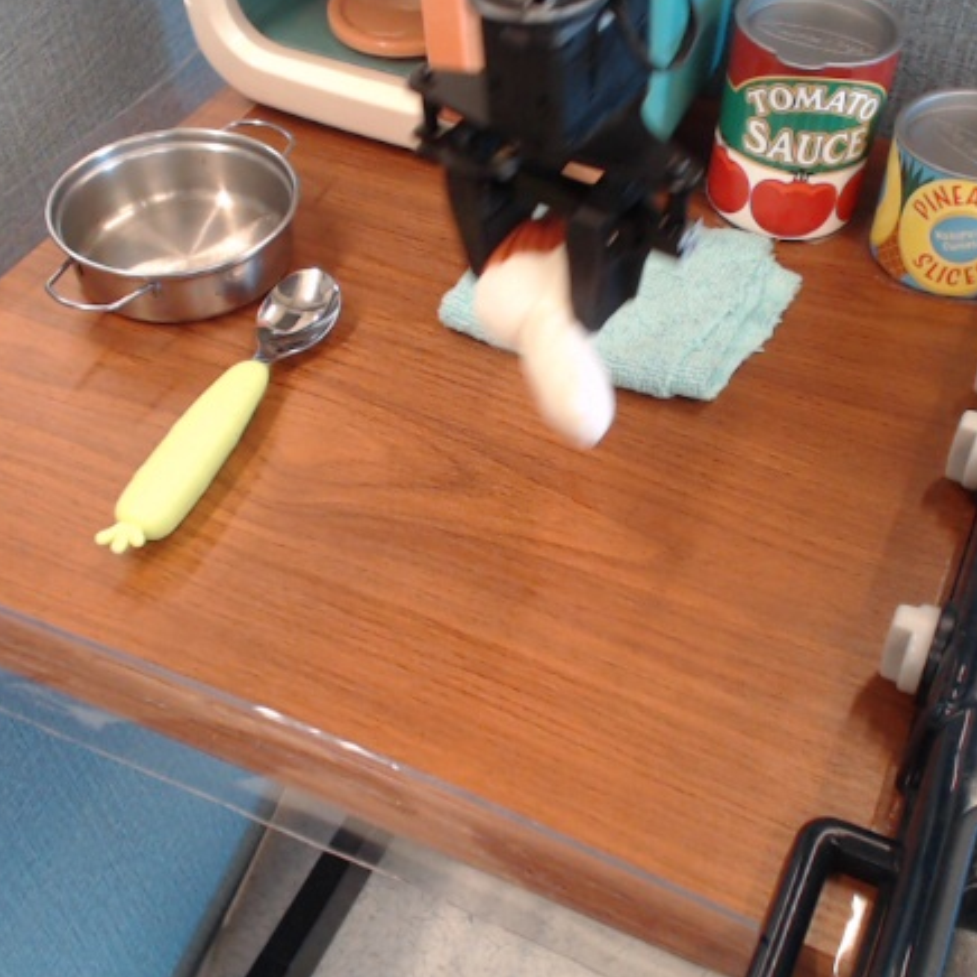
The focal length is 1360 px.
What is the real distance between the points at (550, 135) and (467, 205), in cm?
4.7
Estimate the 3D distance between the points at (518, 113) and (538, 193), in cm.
3.1
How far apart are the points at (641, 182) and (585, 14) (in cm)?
4.8
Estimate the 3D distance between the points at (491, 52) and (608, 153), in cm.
4.3
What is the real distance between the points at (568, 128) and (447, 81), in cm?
5.5
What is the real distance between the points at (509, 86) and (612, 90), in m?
0.032
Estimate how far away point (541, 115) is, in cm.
38.3
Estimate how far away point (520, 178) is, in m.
0.414
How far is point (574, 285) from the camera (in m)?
0.415
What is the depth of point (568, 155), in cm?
38.8
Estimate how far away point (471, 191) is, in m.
0.418
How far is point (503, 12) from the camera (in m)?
0.356
